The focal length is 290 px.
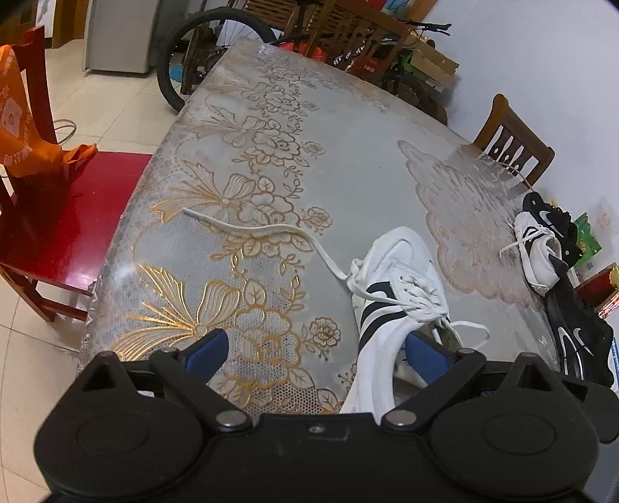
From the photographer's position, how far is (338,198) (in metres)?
0.305

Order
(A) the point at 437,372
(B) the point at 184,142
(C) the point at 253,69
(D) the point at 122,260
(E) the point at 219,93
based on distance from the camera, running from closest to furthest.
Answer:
(A) the point at 437,372, (D) the point at 122,260, (B) the point at 184,142, (E) the point at 219,93, (C) the point at 253,69

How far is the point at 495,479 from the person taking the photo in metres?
0.035

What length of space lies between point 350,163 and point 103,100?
5.590 feet

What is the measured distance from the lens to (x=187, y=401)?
66 mm

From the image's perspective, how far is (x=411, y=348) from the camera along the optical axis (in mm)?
128

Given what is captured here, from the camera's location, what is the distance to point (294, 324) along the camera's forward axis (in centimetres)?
21.0

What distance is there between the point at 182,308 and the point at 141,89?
72.23 inches

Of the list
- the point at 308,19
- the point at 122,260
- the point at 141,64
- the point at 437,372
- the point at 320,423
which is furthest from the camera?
the point at 141,64

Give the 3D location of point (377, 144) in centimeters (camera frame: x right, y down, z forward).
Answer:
(9.4, -19.0, 41.7)

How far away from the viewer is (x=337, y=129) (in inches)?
15.29

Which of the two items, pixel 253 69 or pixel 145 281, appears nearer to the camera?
pixel 145 281

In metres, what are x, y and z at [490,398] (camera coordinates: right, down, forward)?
(0.046, 0.035, 0.061)

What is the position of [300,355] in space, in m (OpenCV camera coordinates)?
(-0.012, 0.064, 0.199)

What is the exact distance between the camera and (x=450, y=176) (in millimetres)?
489

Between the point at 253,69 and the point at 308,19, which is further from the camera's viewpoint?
the point at 308,19

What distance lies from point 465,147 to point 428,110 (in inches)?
44.81

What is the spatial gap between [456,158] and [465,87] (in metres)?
1.462

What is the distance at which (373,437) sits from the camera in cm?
5.5

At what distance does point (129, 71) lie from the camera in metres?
1.255

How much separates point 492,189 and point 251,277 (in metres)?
0.639

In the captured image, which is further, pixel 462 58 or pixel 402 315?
pixel 462 58

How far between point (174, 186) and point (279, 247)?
10.8 centimetres
